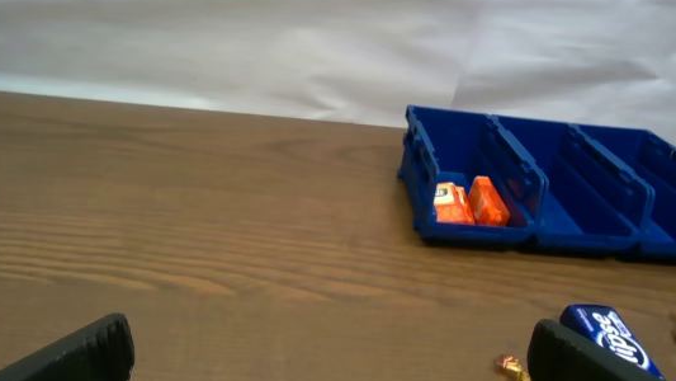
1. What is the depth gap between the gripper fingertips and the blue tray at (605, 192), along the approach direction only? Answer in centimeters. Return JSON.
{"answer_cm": 31.5}
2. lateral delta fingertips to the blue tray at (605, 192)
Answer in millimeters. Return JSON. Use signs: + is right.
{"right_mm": 266}
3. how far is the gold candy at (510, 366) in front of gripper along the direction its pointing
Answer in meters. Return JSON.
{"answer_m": 0.136}
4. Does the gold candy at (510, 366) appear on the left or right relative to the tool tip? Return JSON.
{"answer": "right"}
